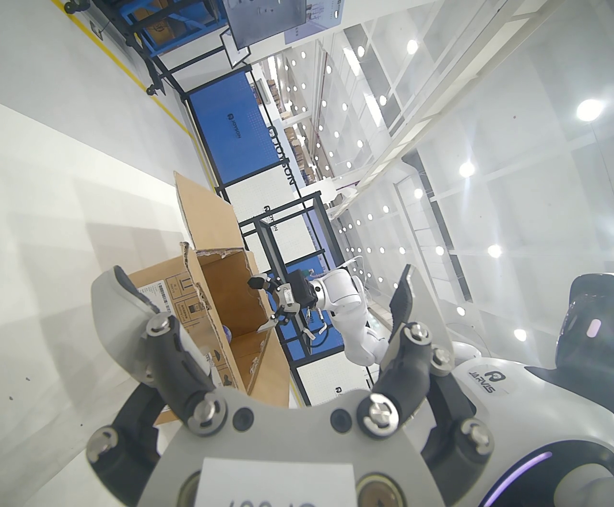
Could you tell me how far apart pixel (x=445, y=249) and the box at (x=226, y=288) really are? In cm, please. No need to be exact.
561 cm
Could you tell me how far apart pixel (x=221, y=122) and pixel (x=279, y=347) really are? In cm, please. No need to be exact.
372 cm
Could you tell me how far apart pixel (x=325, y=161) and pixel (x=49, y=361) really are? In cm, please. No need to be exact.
625 cm
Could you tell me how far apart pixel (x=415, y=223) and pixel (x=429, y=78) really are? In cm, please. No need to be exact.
285 cm
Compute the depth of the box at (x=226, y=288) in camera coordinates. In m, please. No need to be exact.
0.60 m
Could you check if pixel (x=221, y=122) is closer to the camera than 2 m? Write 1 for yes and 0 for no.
0
